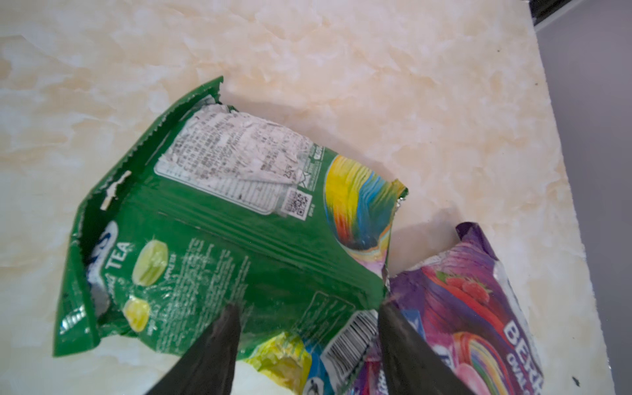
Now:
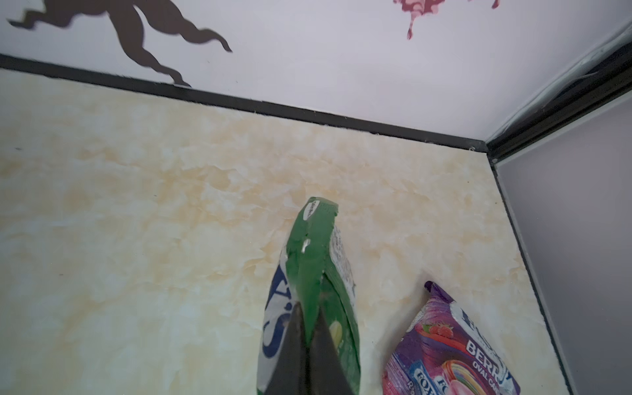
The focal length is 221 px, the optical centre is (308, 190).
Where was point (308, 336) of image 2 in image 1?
on the gripper
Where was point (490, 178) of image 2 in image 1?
[532, 44]
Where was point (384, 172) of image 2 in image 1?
[358, 36]
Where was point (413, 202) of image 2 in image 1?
[408, 90]
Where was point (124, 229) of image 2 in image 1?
out of view
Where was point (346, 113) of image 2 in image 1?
out of view
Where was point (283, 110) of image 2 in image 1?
out of view
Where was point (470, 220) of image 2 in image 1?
[497, 114]
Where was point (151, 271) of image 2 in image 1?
out of view
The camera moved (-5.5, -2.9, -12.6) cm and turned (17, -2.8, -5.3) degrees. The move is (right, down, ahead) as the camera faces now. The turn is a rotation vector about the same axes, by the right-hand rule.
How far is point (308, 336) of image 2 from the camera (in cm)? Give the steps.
In image 1: it moves with the camera, so can't triangulate
Estimated depth ≈ 7.3 cm
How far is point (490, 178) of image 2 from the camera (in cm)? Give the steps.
In image 1: (532, 44)
Lens distortion: small, but non-square pixels can throw off triangulation
Estimated depth ≈ 36.4 cm
